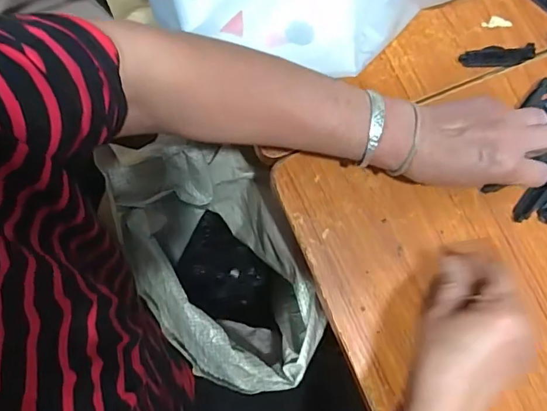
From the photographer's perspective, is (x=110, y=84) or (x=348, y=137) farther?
(x=348, y=137)

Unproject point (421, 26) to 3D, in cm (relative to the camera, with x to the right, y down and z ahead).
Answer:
(15.3, -18.4, 47.5)

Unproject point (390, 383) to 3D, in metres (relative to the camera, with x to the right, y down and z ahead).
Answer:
(0.102, 0.155, 0.401)

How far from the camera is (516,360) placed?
307 mm

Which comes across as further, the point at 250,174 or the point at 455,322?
the point at 250,174

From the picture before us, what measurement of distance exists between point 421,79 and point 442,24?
0.215 ft

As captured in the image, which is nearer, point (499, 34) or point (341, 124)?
point (341, 124)

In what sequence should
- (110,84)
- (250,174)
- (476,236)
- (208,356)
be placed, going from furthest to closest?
(250,174), (208,356), (476,236), (110,84)

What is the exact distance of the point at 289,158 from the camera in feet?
1.449

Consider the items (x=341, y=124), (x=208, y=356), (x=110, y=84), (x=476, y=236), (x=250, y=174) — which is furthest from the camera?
(x=250, y=174)

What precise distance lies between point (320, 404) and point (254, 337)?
0.387ft

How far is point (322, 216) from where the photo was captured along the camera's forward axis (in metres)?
0.432

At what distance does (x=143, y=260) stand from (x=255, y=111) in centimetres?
24.9

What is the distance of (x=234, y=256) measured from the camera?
0.748m

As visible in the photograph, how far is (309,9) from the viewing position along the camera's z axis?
0.456m

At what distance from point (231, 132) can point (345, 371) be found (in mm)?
379

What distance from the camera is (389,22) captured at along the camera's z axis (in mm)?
422

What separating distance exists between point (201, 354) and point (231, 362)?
0.035 meters

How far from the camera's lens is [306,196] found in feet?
1.435

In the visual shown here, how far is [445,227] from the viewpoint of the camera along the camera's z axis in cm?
43.5

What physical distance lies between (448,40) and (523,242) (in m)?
0.215

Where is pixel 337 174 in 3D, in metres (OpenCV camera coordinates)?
(0.062, -0.030, 0.442)

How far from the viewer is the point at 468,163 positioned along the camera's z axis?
37.1 cm
